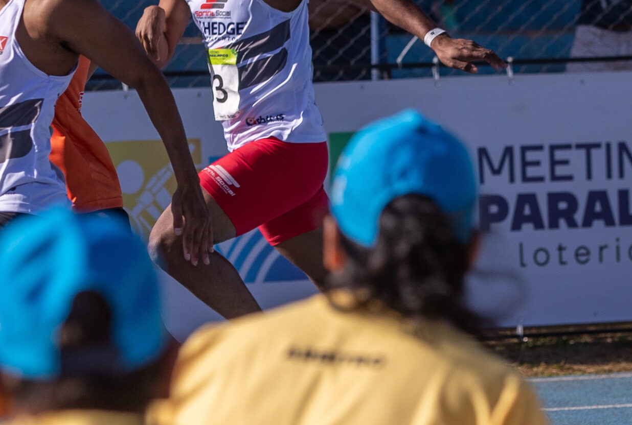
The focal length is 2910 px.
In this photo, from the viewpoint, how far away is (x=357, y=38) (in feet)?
54.1

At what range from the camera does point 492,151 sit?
16029 mm

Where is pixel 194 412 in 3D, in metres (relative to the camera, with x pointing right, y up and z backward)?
(-0.17, -0.27, -3.99)

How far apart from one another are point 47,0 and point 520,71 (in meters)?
10.7

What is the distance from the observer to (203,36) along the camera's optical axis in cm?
1044

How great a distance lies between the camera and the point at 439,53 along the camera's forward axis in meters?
8.60

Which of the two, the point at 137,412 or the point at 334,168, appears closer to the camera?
the point at 137,412

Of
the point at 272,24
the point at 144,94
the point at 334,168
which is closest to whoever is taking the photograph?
the point at 144,94

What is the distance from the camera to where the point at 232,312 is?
9.69 m

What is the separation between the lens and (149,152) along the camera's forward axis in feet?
50.1

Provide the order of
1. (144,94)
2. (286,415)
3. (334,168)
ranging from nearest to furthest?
(286,415)
(144,94)
(334,168)

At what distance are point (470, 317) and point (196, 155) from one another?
1119 centimetres

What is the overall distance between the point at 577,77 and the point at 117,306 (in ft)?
43.1

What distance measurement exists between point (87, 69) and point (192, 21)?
8.75 meters

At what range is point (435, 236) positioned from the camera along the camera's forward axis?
404 cm

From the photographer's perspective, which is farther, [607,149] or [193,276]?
[607,149]

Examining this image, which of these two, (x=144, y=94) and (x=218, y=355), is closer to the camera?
(x=218, y=355)

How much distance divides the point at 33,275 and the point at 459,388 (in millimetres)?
884

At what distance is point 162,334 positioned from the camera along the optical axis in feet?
11.0

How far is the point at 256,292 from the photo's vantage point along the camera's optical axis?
15796 millimetres

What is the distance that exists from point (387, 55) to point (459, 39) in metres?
8.12

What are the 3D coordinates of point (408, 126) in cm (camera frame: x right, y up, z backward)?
(13, 12, -419)

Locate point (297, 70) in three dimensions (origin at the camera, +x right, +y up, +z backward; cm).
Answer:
(-6, 50, -1016)
